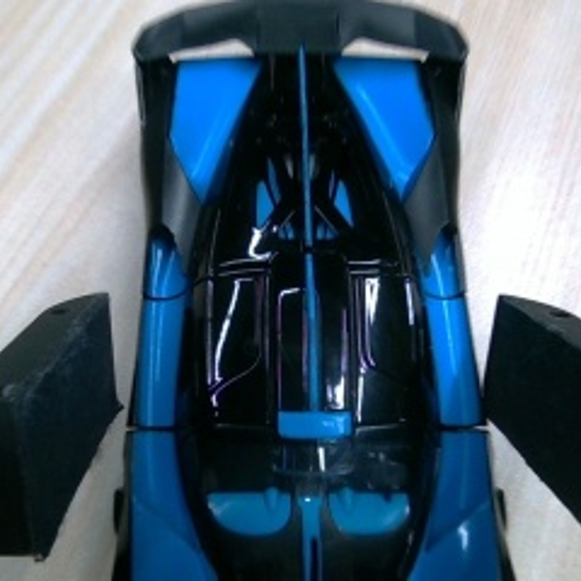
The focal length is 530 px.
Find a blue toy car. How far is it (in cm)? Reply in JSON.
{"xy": [308, 444], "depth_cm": 7.6}
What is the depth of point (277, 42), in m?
0.097
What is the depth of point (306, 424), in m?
0.074
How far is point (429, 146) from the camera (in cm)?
9.3
